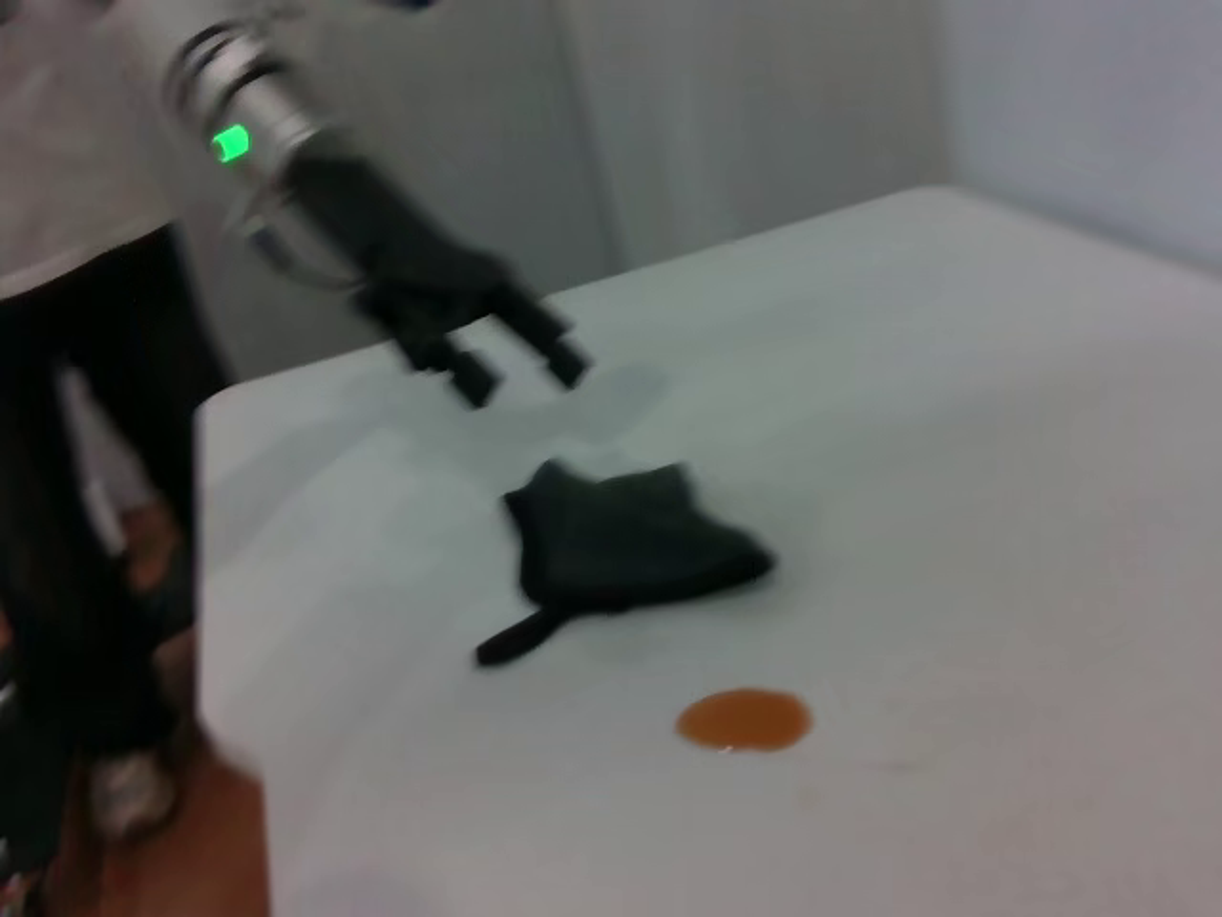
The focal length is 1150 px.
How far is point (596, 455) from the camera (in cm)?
62.9
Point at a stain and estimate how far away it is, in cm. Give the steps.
Position in the image: (743, 717)
Edges: (678, 716), (812, 722)
Apparent size = √((812 - 678)² + (722 - 716)²) = 134 px
Physical size ≈ 5.0 cm
Depth = focal length · physical size / apparent size = 1150 · 5.0 / 134 = 42.9 cm
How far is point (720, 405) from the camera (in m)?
0.66
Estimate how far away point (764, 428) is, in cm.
62.5
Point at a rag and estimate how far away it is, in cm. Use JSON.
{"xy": [632, 535], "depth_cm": 52.5}
